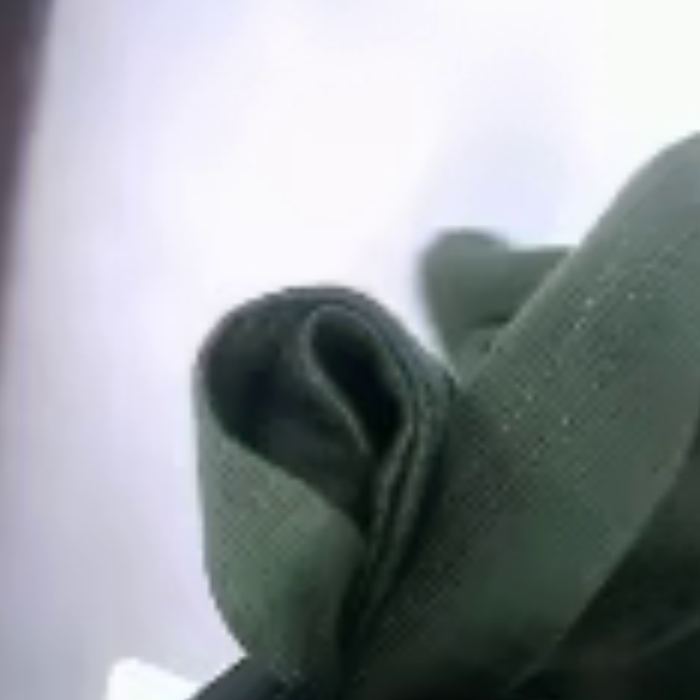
How far away from the viewer does the point at 571,8 sit? Reply in plain English. Answer: Estimated at 46.7 cm.
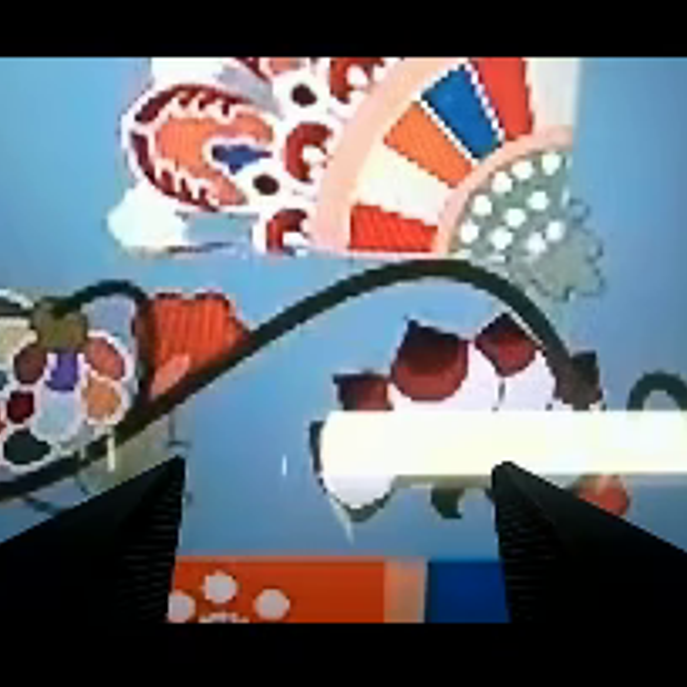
How far away from the viewer does the point at 459,335 sit? Reply in plain English. Answer: Estimated at 30.0 cm.
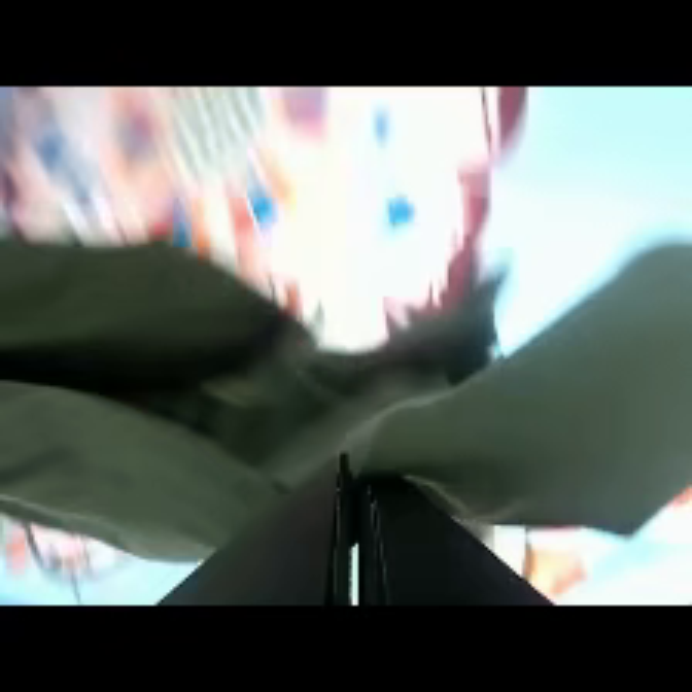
How far away from the viewer does the point at 393,514 sit? Reply in plain English. Answer: Estimated at 13.8 cm.
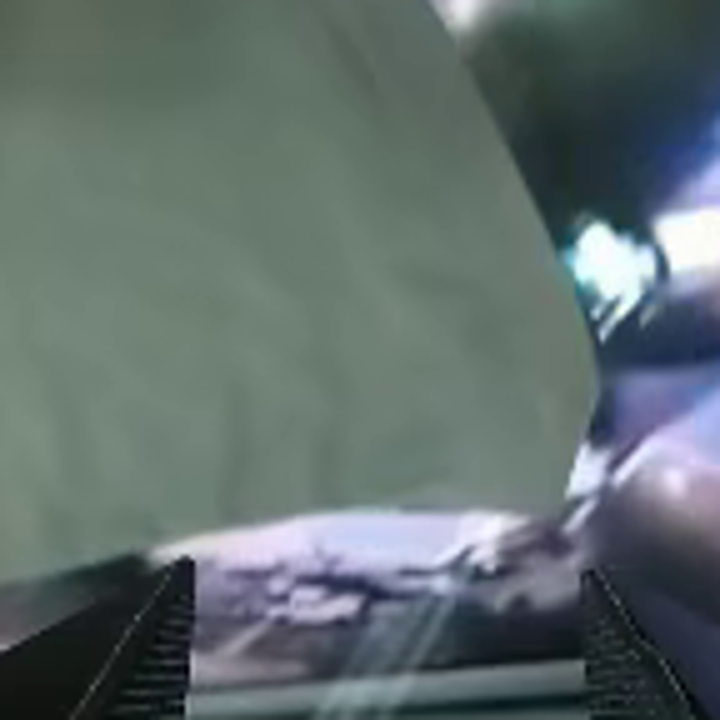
How far away from the viewer does the point at 352,37 sit? Reply in plain English. Answer: Estimated at 29.2 cm.
